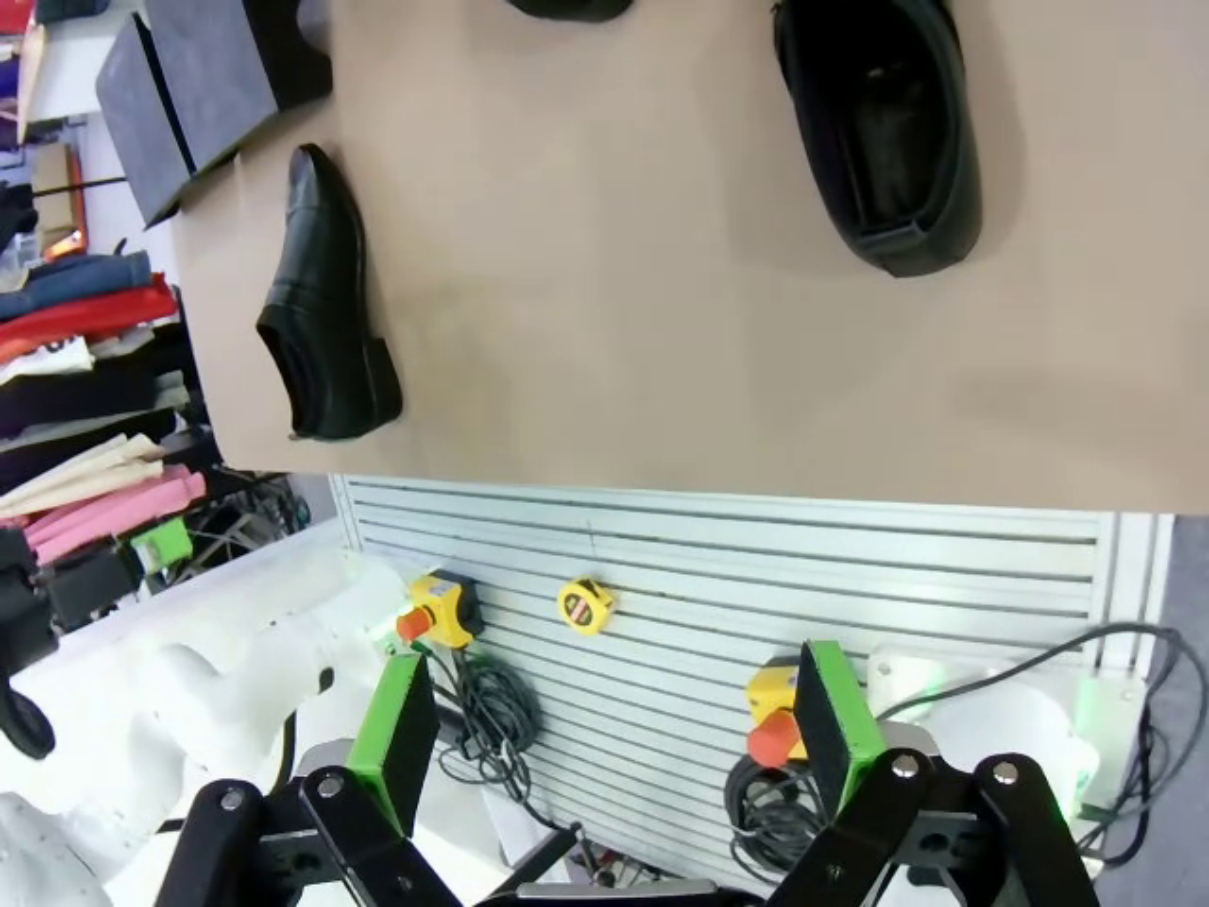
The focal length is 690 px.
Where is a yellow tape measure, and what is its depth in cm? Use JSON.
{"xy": [586, 605], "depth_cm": 72.2}
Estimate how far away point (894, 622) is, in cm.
52.8
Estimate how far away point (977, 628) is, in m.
0.482
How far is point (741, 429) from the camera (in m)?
0.405
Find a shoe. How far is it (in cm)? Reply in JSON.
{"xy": [337, 369], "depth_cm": 54.2}
